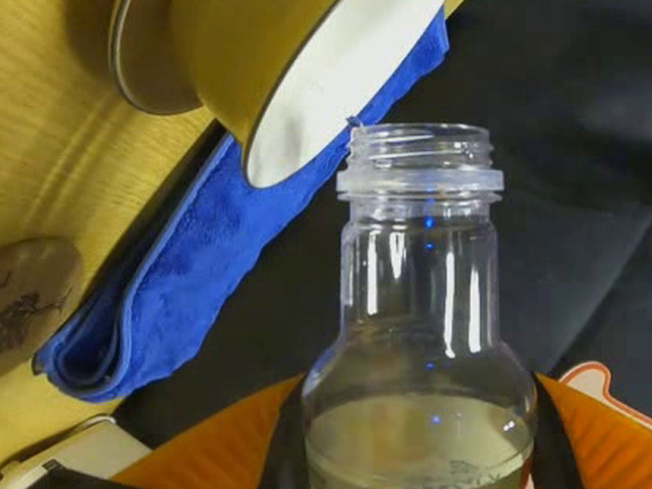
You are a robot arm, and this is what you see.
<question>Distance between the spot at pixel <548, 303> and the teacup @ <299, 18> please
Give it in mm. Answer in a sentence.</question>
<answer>The teacup @ <299, 18> lies at a distance from the spot at pixel <548, 303> of about 464 millimeters.</answer>
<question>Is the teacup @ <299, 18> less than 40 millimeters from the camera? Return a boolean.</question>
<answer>False</answer>
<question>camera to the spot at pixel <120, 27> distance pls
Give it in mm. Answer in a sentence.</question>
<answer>The spot at pixel <120, 27> is at a depth of 102 millimeters.</answer>
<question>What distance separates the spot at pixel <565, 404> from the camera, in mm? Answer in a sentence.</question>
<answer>The camera is separated from the spot at pixel <565, 404> by 109 millimeters.</answer>
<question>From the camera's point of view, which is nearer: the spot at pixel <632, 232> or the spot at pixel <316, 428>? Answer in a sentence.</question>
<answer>Comparing the spot at pixel <632, 232> and the spot at pixel <316, 428>, the smaller distance from the camera belongs to the spot at pixel <316, 428>.</answer>
